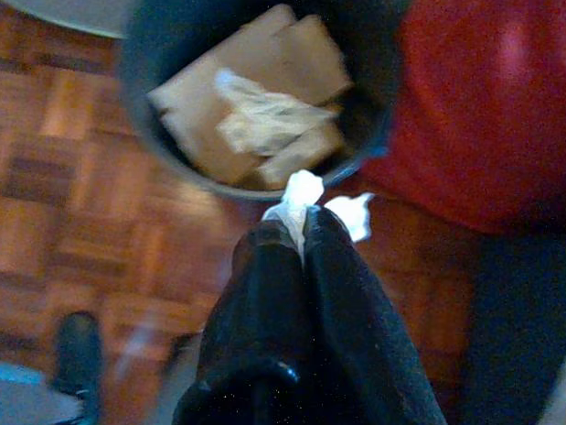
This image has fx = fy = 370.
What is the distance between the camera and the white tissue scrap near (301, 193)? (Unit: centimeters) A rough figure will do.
~10 centimeters
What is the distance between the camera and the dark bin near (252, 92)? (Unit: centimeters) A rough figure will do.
~51 centimeters
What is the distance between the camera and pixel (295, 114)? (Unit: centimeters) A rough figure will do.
~50 centimeters
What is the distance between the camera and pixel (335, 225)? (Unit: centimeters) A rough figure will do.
~8 centimeters
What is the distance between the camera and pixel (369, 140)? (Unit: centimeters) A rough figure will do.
~39 centimeters
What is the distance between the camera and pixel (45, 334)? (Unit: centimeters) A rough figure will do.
~62 centimeters
